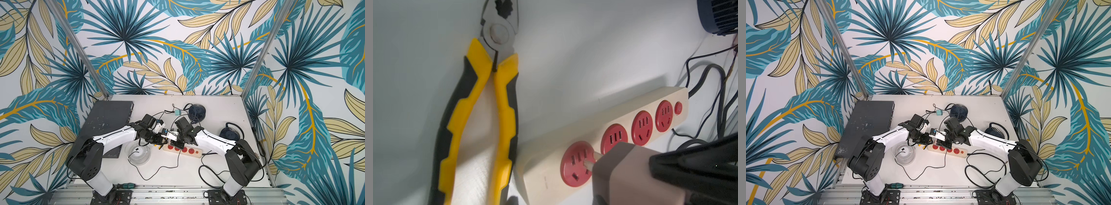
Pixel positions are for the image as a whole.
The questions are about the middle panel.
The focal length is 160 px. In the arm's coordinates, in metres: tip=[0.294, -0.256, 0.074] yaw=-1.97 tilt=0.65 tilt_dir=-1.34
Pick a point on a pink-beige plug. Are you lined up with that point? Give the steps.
Pink-beige plug: at (632, 184)
Going straight down, the gripper lands at: (534, 179)
Gap right in the picture ≈ 0.029 m
Gap up in the picture ≈ 0.016 m (measured parallel to the ground, though from here the point appears below the landing spot)
Picture right, in the arm's axes = (cos(yaw), sin(yaw)) = (cos(-1.97), sin(-1.97)) = (-0.389, -0.921)
Picture up, in the arm's axes = (-sin(yaw), cos(yaw)) = (0.921, -0.389)
Move = gap right × picture right + gap up × picture up = 0.029 × (-0.389, -0.921) + 0.016 × (0.921, -0.389) = (0.003, -0.033) m
Goal = tip + move = (0.294, -0.256) + (0.003, -0.033) = (0.297, -0.289) m
Distance to move = √(0.003² + (-0.033)²) = 0.033 m
Lined up (within 0.02 m)? 0.033 ≥ 0.02, so no
